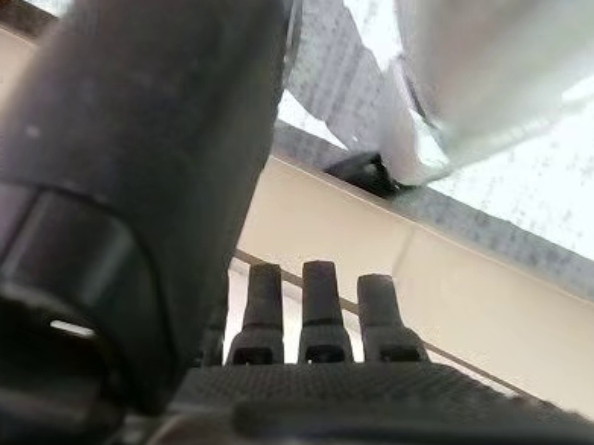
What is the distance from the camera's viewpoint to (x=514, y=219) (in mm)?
510

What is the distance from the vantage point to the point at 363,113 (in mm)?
556

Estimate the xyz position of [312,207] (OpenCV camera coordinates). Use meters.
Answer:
(0.011, -0.011, 0.329)

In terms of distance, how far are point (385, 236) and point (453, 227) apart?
0.219 m

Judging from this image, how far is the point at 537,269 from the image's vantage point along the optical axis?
0.511m

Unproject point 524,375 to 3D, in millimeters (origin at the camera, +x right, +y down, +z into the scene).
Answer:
(143, 97, 297)

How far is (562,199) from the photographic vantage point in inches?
19.82

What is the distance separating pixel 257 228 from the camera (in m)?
0.322

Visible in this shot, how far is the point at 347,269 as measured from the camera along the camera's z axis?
319 mm

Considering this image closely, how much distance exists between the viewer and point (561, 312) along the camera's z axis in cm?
30.8

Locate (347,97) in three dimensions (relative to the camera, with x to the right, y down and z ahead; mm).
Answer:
(58, -147, 560)

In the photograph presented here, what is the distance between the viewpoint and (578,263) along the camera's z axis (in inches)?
19.92

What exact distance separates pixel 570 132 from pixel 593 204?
7.7 cm

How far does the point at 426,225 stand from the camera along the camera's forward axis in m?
0.328
